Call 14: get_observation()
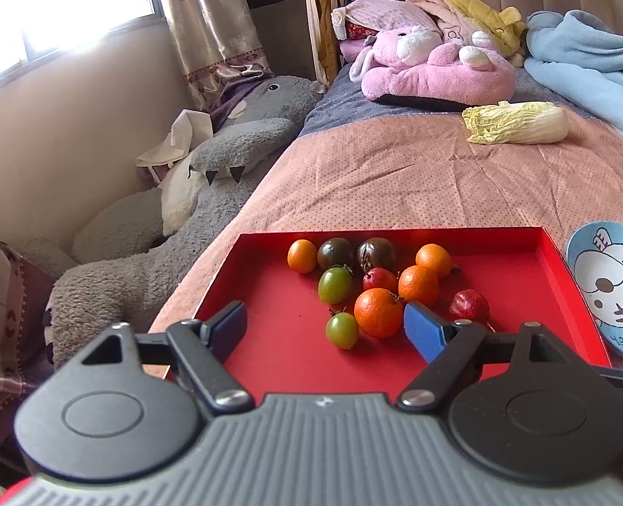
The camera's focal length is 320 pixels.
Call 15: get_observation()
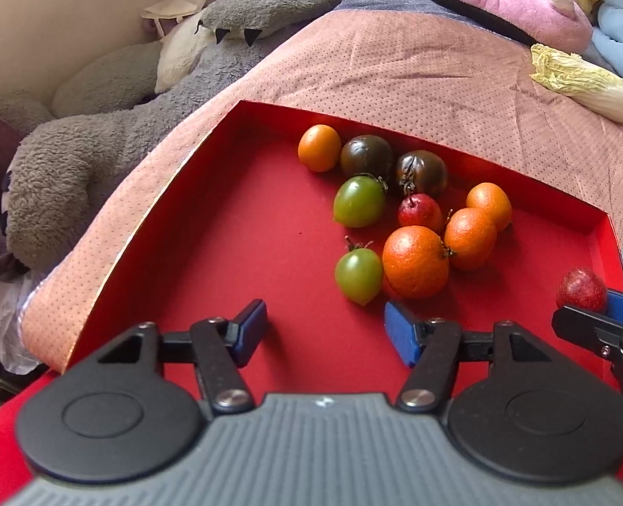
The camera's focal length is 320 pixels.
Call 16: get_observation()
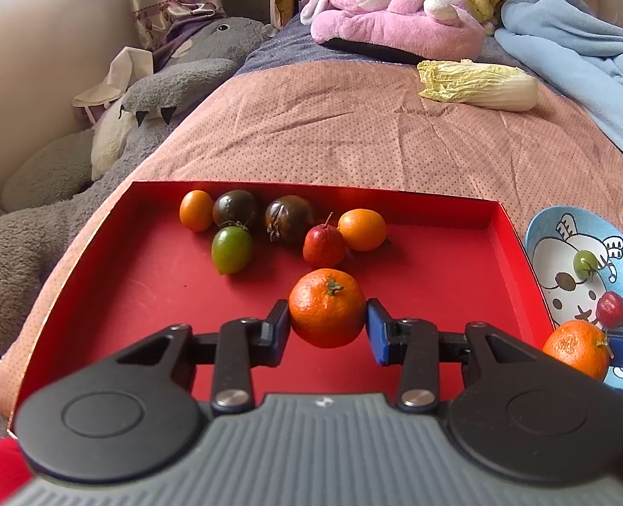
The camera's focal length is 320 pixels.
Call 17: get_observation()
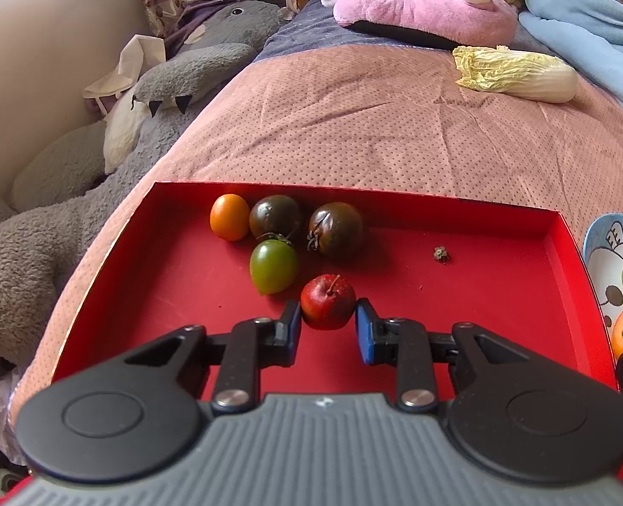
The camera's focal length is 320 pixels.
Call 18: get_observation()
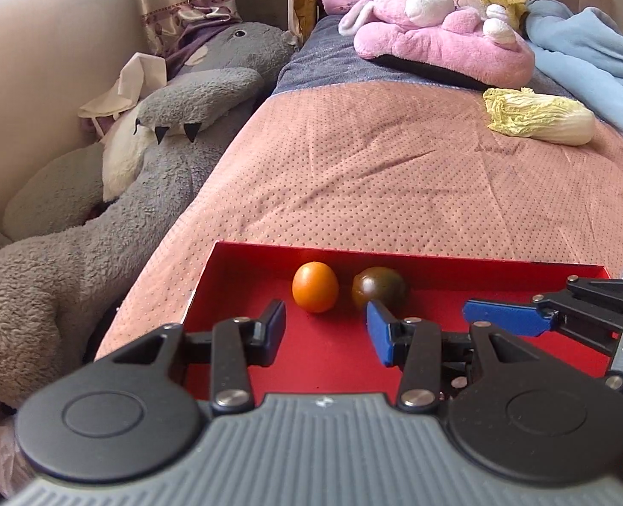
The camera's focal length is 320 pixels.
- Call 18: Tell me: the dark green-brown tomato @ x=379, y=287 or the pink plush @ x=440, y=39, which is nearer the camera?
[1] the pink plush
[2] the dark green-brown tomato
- 2
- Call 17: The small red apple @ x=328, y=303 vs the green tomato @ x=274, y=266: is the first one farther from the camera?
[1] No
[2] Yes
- 1
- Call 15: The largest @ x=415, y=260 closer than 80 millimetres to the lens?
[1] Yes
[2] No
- 2
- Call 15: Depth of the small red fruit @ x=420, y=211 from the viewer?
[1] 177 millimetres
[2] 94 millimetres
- 1
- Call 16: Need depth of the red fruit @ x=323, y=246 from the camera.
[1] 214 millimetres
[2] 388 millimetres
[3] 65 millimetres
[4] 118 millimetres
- 1
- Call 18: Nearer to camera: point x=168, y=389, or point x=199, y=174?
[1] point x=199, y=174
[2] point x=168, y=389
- 2
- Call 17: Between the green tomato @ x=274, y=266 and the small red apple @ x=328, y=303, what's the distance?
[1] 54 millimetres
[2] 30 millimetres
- 1
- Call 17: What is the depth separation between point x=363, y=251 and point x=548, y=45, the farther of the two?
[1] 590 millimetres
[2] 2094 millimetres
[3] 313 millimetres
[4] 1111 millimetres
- 3
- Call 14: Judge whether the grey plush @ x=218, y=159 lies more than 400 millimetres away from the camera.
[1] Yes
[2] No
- 1
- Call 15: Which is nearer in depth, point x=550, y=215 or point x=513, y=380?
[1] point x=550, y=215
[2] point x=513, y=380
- 2
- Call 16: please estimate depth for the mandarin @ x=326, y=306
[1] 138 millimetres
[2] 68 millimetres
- 1
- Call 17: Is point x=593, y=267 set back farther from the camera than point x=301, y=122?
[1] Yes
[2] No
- 2
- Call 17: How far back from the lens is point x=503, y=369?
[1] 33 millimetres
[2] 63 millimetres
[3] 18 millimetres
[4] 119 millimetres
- 2
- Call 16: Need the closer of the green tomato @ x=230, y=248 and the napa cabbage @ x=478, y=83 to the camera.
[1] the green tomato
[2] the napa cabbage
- 1
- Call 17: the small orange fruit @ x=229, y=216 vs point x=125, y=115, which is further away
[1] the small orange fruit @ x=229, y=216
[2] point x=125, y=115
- 2
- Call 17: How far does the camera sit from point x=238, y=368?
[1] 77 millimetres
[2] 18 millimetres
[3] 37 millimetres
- 1
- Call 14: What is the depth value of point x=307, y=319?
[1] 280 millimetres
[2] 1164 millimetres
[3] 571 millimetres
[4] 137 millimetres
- 1
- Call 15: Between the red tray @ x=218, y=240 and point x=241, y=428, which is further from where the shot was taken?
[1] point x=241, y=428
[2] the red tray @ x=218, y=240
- 2
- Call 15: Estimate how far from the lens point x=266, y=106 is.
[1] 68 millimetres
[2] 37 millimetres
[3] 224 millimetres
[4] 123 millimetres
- 3
